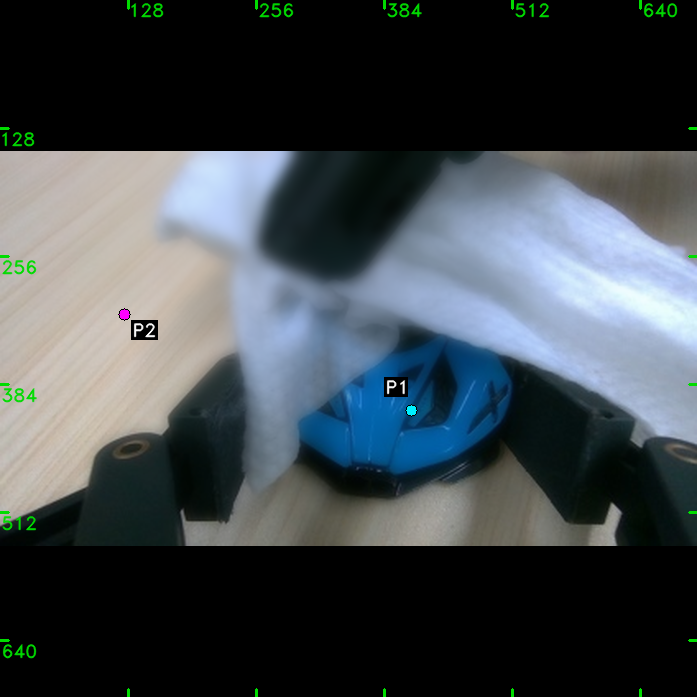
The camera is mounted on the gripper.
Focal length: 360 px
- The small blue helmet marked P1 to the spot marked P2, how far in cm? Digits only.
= 12.1
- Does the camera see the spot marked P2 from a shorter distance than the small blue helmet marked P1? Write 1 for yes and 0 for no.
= 0
